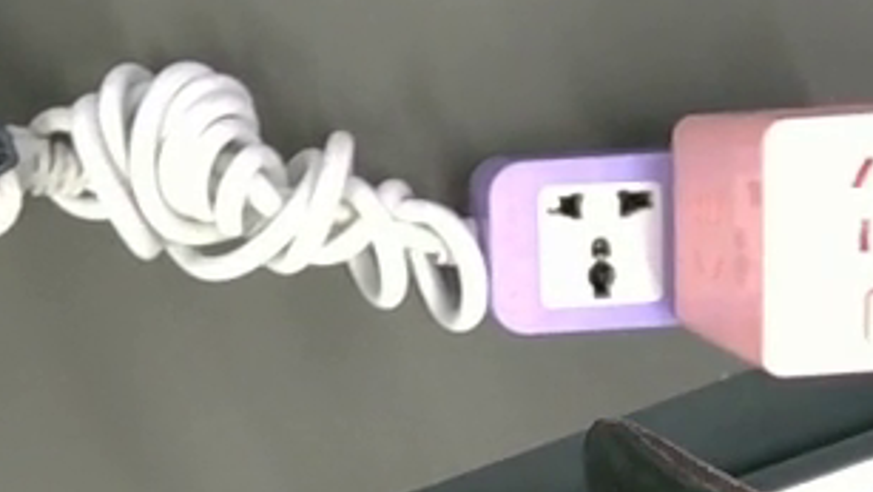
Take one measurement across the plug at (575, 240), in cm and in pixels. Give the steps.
True span ~ 4.9 cm
Opposite edges: (571, 159), (581, 332)
Span in pixels = sqrt((581 - 571)**2 + (332 - 159)**2) = 173 px
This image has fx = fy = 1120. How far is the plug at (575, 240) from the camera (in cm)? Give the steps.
Depth = focal length * true span / span in pixels = 1120 * 4.9 / 173 = 31.7 cm
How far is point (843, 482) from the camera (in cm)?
35.4
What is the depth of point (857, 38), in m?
0.335
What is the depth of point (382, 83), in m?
0.345
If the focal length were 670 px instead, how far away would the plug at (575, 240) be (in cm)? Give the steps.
Depth = focal length * true span / span in pixels = 670 * 4.9 / 173 = 19.0 cm
